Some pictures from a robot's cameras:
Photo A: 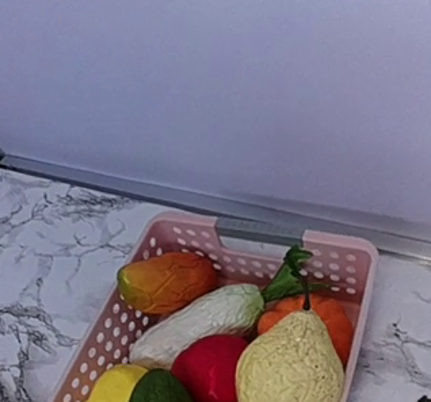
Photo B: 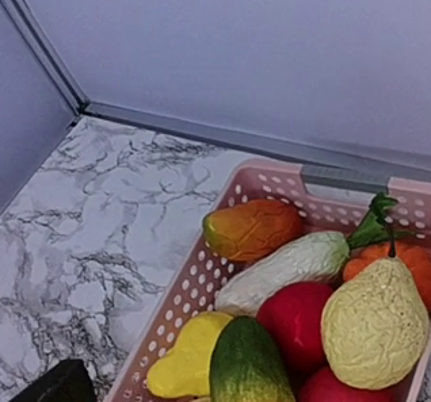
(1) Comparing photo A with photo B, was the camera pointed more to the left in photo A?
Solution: no
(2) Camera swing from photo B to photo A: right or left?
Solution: right
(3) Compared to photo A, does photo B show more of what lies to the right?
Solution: no
